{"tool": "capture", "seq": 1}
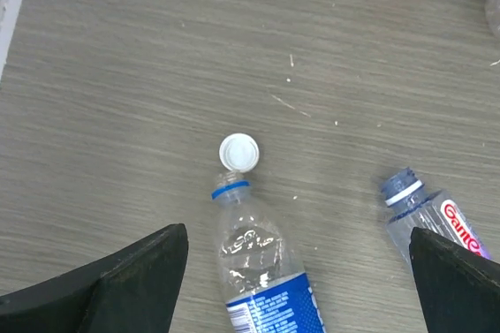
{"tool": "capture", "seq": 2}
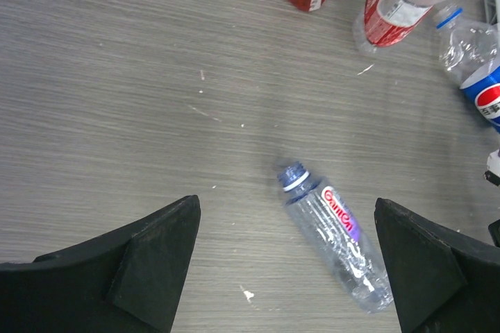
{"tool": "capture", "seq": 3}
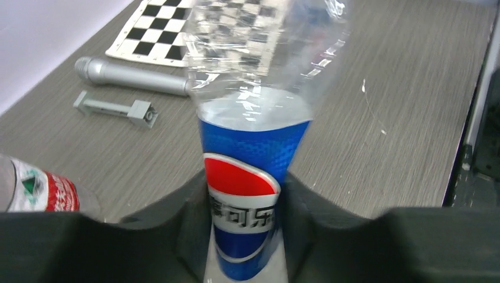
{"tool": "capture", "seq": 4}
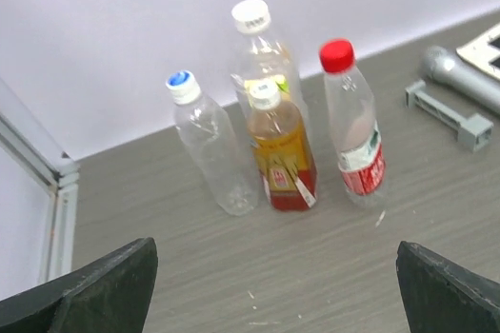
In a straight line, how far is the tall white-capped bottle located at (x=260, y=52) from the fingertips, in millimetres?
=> 363
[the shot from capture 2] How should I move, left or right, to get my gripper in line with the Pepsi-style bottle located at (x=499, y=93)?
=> right
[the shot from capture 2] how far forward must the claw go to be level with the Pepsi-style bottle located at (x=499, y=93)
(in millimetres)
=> 196
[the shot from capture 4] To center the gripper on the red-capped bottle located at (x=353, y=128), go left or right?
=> right
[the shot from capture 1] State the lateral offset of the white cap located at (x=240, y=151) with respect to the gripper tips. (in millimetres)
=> left 49
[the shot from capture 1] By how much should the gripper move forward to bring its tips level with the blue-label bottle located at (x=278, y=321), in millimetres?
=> 17
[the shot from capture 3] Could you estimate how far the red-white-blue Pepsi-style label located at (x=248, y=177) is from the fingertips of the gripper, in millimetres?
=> 54
